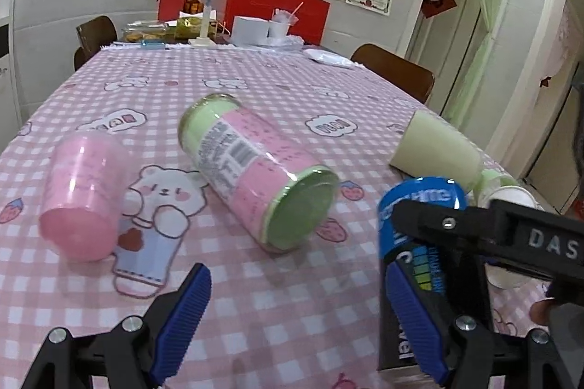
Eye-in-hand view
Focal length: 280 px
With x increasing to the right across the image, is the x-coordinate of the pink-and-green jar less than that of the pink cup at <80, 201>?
no

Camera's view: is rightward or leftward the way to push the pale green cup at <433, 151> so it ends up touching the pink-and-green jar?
leftward

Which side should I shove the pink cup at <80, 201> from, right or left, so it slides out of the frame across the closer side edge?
right

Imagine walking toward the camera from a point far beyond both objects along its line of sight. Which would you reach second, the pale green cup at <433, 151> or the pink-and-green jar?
the pink-and-green jar

